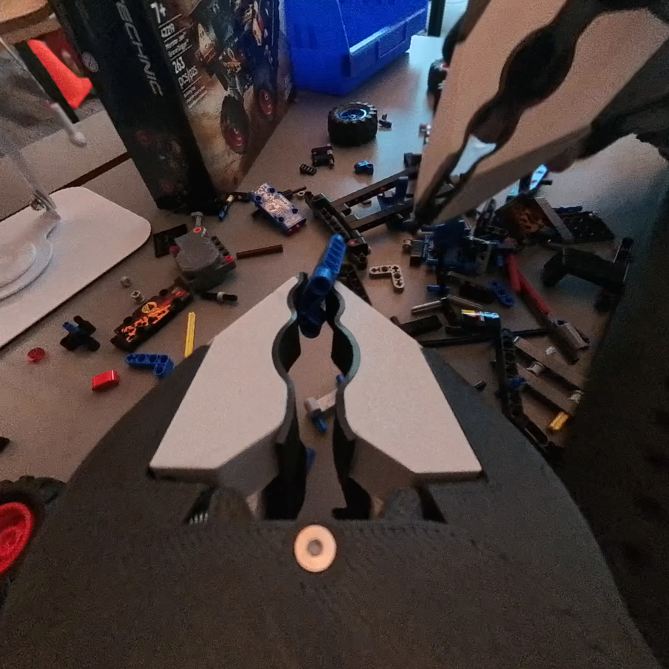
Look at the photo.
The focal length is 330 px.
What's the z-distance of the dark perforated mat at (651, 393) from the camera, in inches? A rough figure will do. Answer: around 7 inches
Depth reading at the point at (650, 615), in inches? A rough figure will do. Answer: around 5 inches
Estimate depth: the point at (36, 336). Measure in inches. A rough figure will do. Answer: around 9 inches
